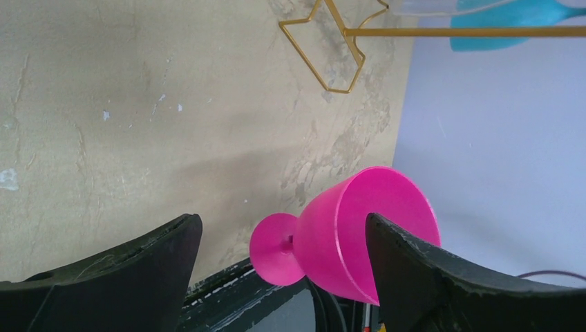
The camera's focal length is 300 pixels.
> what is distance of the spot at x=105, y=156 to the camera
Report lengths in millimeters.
271 mm
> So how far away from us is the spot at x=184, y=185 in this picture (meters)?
0.341 m
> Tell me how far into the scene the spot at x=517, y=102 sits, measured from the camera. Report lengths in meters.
0.649 m
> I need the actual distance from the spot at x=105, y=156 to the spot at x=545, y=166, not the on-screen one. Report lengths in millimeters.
806 mm
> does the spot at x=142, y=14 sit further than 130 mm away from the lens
yes
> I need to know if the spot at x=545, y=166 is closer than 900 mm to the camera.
yes
